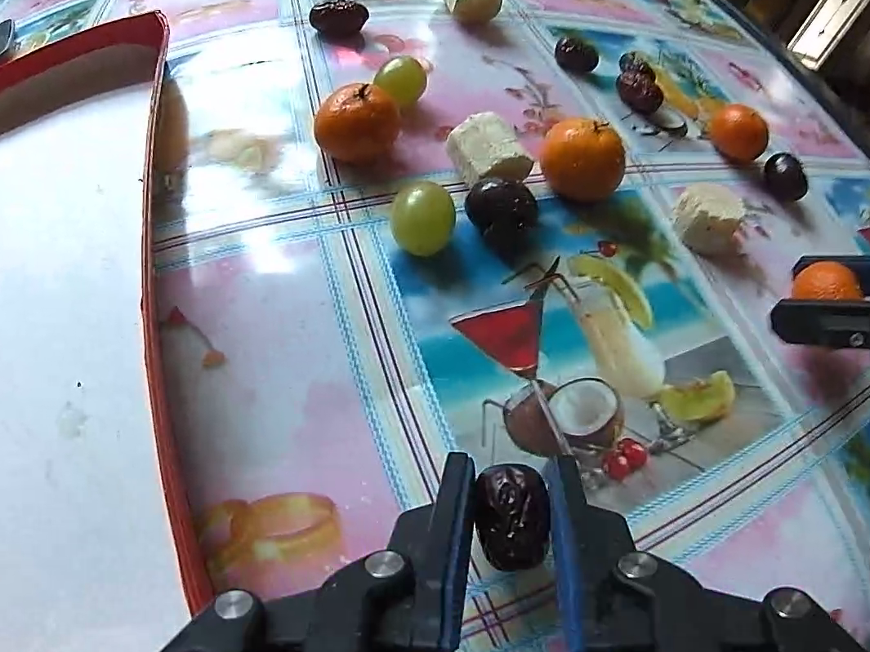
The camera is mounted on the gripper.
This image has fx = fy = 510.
At a constant speed, which of the dark wrinkled date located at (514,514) or the orange located at (582,157) would the camera reach sooner if heading straight for it? the dark wrinkled date
If a cord tied at the lens exactly reached the orange located at (582,157), would it be too short for the dark wrinkled date? no
